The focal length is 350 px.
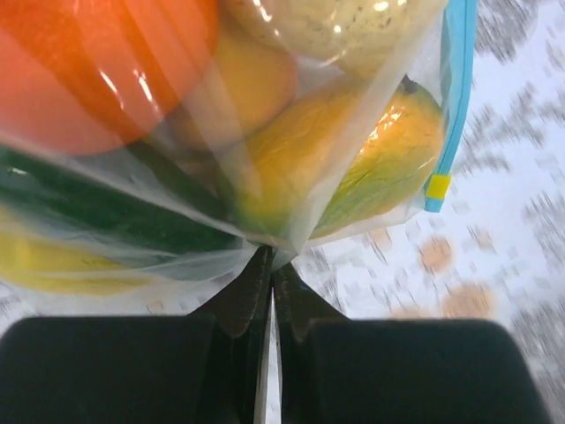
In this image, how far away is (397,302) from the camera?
207mm

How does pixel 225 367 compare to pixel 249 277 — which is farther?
pixel 249 277

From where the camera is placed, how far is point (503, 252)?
0.204 meters

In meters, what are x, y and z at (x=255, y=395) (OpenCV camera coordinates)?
(-0.003, 0.031, 0.060)

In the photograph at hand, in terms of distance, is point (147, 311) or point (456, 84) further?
point (147, 311)

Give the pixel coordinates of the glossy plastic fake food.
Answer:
[106,71]

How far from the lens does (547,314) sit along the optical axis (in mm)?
208

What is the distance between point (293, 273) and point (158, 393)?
85 mm

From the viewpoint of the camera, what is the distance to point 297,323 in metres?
0.072

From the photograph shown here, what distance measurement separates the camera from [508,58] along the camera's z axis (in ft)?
0.631

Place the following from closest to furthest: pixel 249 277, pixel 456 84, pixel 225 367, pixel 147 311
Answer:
1. pixel 225 367
2. pixel 249 277
3. pixel 456 84
4. pixel 147 311

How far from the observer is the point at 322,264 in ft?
0.670

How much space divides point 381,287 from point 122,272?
15.1 centimetres

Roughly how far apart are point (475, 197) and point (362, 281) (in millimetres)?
82

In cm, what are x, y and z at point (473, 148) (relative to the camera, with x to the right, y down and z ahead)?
(11.4, -3.8, 19.7)

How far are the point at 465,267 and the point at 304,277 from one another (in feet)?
0.317

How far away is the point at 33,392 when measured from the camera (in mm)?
29

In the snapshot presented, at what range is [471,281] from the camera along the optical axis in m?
0.206
